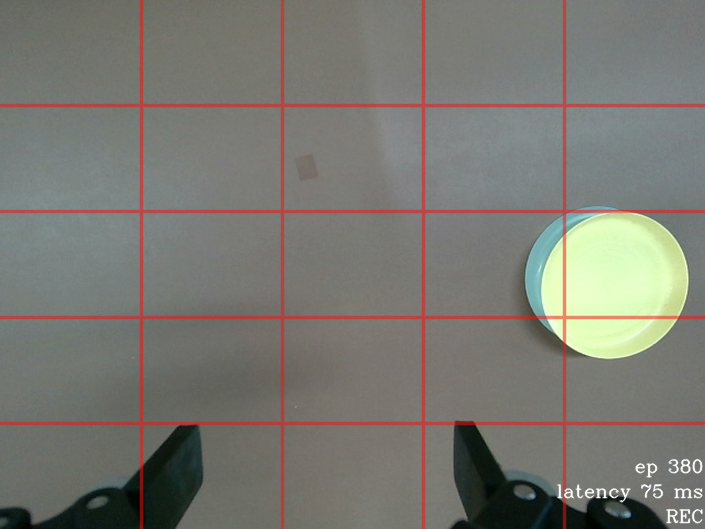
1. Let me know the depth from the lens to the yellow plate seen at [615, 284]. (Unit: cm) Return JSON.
{"value_cm": 53.6}
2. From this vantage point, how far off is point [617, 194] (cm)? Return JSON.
{"value_cm": 55.2}
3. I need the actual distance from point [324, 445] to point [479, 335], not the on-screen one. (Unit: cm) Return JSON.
{"value_cm": 26.2}
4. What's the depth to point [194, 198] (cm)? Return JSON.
{"value_cm": 55.1}
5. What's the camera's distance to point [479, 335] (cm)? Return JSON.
{"value_cm": 57.3}
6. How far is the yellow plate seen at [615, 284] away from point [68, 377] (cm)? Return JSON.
{"value_cm": 73.4}
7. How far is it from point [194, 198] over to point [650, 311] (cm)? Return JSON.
{"value_cm": 60.0}
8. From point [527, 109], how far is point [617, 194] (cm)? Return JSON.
{"value_cm": 16.3}
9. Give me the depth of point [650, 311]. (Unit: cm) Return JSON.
{"value_cm": 53.6}
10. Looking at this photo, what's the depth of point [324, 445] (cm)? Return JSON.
{"value_cm": 59.1}
